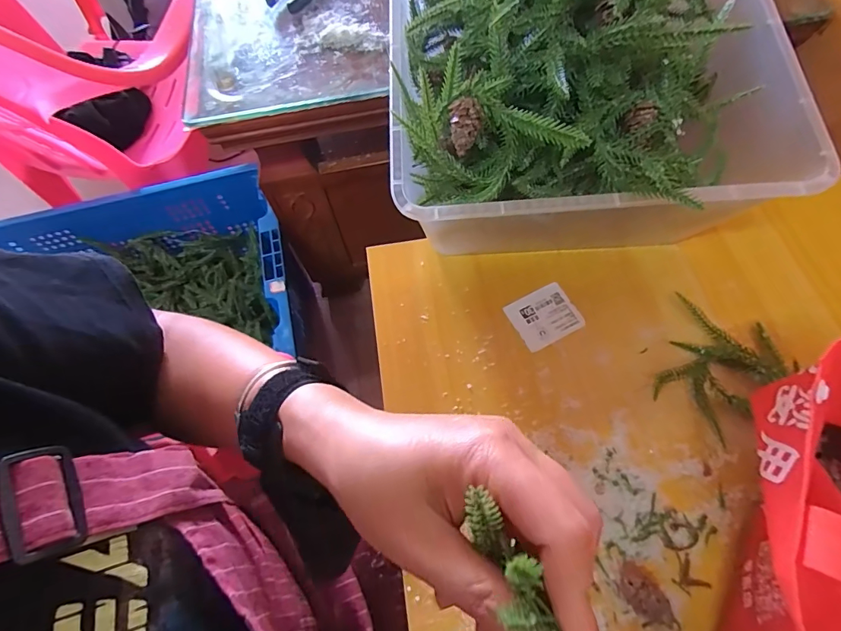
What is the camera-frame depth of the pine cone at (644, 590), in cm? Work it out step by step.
Opposite edges: (626, 560), (670, 629)
Real size parallel to the image plane ≈ 5.4 cm
Apparent size = √((670 − 626)² + (629 − 560)²) = 82 px
Focal length ≈ 440 px
Depth = focal length × real size / apparent size = 440 × 5.4 / 82 = 29.0 cm
